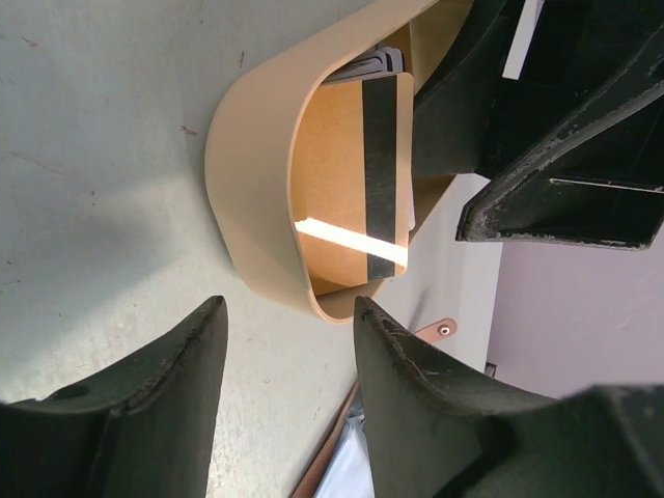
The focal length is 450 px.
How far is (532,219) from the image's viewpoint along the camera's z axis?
167mm

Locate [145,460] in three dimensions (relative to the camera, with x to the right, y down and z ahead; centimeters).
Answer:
(-2.8, 3.2, 6.4)

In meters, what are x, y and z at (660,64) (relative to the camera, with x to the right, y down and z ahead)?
(0.106, -0.060, 0.154)

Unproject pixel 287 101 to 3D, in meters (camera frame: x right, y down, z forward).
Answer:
(-0.013, -0.044, 0.133)

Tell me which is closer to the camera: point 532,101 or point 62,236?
point 62,236

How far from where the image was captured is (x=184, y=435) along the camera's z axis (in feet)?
0.28

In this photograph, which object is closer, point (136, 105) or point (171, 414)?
point (171, 414)

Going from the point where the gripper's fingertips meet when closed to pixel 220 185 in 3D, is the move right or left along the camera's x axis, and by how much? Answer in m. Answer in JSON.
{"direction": "left", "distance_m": 0.023}

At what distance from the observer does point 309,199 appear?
167 millimetres

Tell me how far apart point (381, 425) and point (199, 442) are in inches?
1.64

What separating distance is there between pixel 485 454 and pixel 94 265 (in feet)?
0.39

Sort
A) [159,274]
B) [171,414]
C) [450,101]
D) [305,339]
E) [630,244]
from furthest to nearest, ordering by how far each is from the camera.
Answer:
[305,339] → [450,101] → [630,244] → [159,274] → [171,414]

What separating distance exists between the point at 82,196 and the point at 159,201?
0.03 meters

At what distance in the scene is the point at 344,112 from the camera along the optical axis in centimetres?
15.6

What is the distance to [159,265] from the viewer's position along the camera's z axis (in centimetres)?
14.9

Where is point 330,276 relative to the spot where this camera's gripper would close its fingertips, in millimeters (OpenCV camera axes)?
(13, -7, 39)

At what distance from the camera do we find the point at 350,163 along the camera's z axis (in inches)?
6.51

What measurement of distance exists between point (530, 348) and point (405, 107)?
70.6 centimetres

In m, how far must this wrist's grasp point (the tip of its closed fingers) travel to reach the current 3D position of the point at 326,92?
0.07

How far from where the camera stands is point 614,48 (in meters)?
0.19

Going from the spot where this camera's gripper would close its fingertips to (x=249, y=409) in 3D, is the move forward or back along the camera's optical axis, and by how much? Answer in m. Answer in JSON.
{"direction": "forward", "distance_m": 0.062}

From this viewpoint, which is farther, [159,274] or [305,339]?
[305,339]

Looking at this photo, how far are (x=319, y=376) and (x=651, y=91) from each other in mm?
201

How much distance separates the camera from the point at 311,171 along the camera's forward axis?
0.16m

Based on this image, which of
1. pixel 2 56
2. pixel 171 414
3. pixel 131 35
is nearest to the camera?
pixel 171 414

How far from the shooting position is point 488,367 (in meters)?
0.81

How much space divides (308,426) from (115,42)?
8.84 inches
